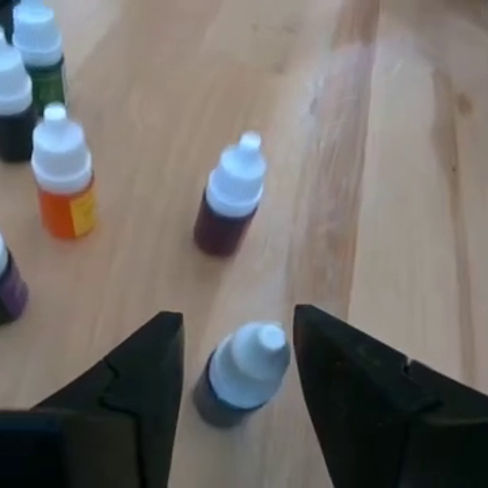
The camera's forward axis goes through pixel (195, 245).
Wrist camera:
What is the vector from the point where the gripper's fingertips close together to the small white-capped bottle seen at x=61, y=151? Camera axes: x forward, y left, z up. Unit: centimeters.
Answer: (1.5, 4.9, 4.5)
